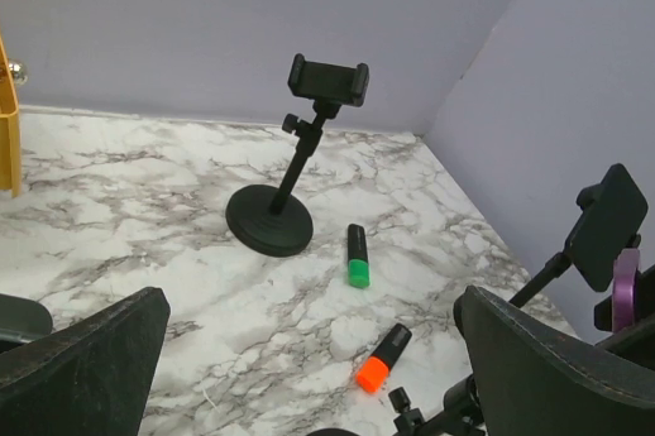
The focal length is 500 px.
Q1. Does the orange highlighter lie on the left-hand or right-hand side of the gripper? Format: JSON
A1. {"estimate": "right"}

